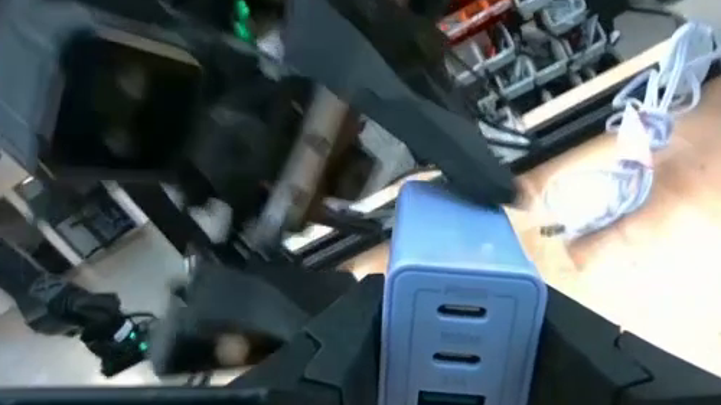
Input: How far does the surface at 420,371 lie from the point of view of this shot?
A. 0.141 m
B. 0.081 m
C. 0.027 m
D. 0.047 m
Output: B
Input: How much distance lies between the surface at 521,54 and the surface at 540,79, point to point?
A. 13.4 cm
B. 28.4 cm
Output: A
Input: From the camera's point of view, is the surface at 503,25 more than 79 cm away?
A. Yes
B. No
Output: A
